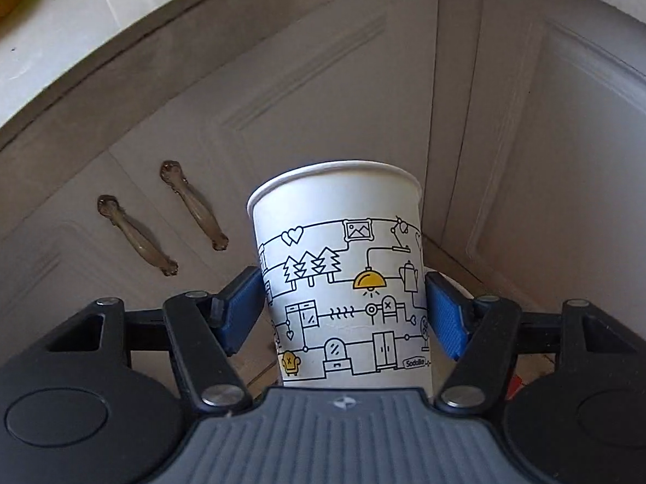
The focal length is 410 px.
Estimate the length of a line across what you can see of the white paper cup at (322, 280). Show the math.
Real size: about 5.2 cm
Edges: (264, 284), (424, 275)
Size in pixels = sqrt((424 - 264)^2 + (284 - 275)^2) = 160 px
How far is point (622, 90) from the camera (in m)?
0.315
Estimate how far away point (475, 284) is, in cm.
83.7
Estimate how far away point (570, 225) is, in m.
0.495
